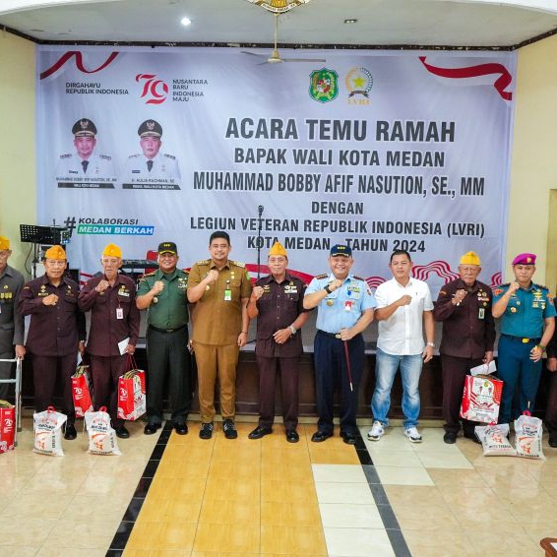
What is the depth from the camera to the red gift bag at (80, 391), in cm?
527.3
